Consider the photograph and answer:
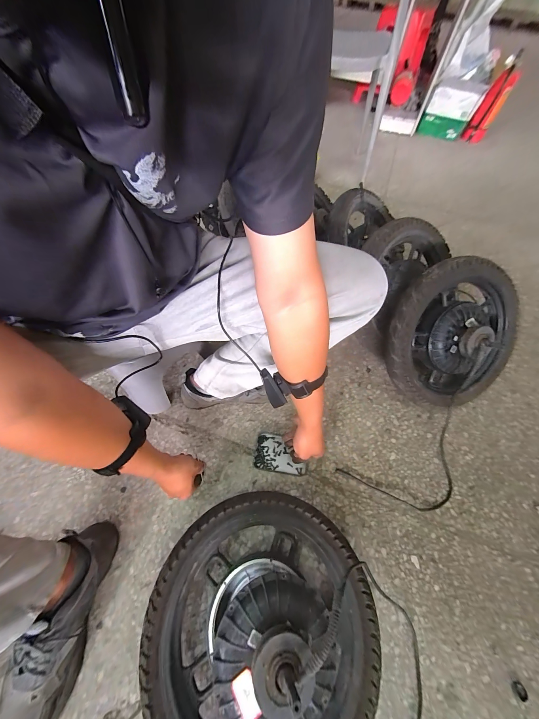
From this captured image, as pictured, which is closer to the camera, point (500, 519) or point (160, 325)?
point (160, 325)

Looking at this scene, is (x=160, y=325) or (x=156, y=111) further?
(x=160, y=325)

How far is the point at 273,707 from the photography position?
30.2cm

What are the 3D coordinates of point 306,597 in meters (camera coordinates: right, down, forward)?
(0.057, 0.365, 0.387)

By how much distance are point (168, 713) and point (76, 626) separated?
0.660ft

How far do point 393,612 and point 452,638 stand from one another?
0.358 ft

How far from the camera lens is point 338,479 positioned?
612mm

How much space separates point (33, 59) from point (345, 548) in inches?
26.22

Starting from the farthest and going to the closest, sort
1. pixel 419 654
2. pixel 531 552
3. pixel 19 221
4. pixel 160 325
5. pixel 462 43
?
pixel 462 43, pixel 531 552, pixel 419 654, pixel 160 325, pixel 19 221

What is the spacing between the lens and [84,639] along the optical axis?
1.488ft

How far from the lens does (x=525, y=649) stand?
47.1 centimetres

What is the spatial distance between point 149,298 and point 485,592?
82.6 centimetres

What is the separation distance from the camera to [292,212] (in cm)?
25.6

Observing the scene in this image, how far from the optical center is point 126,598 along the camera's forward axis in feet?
1.596

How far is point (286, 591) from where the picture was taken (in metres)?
0.385

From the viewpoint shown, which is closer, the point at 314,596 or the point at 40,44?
the point at 40,44

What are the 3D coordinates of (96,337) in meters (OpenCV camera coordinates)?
(-0.217, -0.027, 0.317)

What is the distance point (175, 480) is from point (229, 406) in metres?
0.263

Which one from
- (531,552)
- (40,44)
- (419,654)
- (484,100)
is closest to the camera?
(40,44)

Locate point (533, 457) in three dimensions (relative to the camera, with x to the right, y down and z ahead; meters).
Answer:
(0.681, 0.254, 0.652)

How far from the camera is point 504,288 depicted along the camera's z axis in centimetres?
63.1

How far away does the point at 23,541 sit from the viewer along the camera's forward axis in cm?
37.4

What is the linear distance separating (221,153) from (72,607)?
67.0 cm
